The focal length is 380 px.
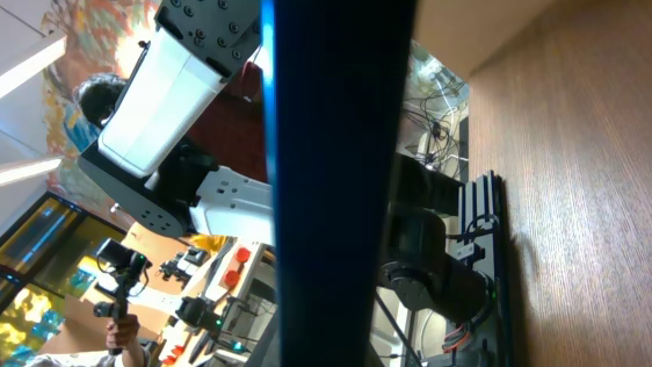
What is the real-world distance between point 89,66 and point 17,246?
7.049ft

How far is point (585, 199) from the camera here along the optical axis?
0.405m

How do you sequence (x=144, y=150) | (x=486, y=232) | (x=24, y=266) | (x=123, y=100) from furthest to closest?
(x=24, y=266) > (x=486, y=232) > (x=144, y=150) > (x=123, y=100)

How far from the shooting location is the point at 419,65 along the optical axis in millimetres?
2394

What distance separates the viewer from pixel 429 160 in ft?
7.738

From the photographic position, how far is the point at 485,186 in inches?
20.74

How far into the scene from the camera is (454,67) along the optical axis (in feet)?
2.642

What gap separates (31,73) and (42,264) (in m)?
2.120

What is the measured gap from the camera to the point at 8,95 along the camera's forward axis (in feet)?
9.901

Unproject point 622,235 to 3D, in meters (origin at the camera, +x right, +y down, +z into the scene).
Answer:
(0.276, 0.048, 0.352)

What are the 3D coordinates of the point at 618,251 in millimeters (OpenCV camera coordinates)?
(269, 62, 347)

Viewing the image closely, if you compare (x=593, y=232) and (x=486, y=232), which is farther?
(x=486, y=232)

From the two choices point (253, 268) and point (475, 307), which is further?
point (253, 268)

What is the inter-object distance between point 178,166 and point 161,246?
256.4 cm

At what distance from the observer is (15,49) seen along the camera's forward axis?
8.871 ft

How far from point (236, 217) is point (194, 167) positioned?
0.071m

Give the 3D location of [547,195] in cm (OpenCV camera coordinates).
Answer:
(26.5, 1.4, 45.2)

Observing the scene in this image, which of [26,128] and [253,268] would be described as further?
[26,128]

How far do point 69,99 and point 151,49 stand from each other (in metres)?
3.689

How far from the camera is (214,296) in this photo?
1.478 m

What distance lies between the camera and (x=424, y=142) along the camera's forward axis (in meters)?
2.583

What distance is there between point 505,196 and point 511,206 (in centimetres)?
2.3

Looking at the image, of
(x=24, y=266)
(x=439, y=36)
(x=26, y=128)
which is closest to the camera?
(x=439, y=36)
